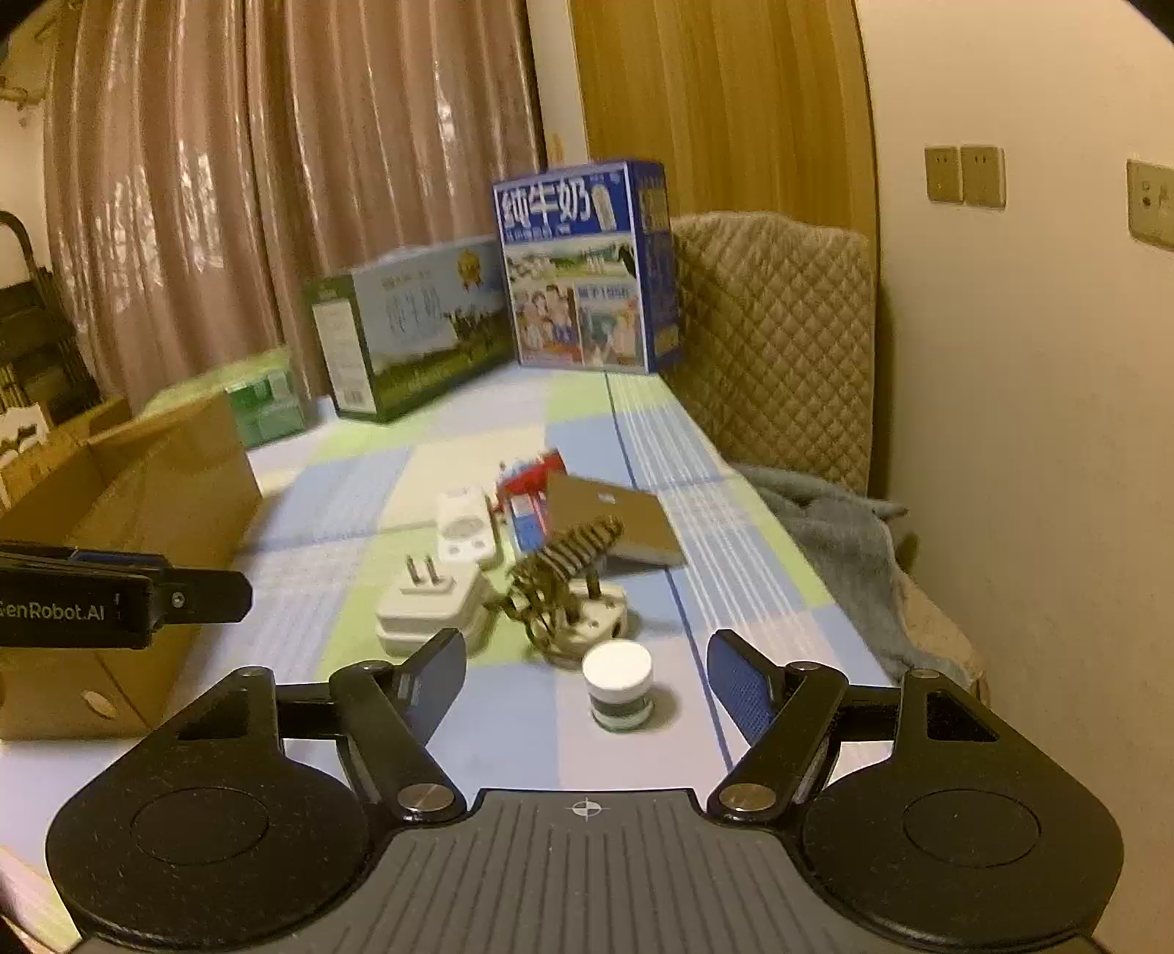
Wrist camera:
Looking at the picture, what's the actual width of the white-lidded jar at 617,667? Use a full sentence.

From the image, the width of the white-lidded jar at 617,667 is estimated at 2.8 cm.

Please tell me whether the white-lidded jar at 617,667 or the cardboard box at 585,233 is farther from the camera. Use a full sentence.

Of the two, the white-lidded jar at 617,667 and the cardboard box at 585,233, the farther is the cardboard box.

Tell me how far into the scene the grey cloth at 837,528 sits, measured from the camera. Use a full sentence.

The distance between the lens and the grey cloth at 837,528 is 72.1 cm.

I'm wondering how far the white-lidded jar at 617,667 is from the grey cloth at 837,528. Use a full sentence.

The grey cloth at 837,528 and the white-lidded jar at 617,667 are 59.3 cm apart.

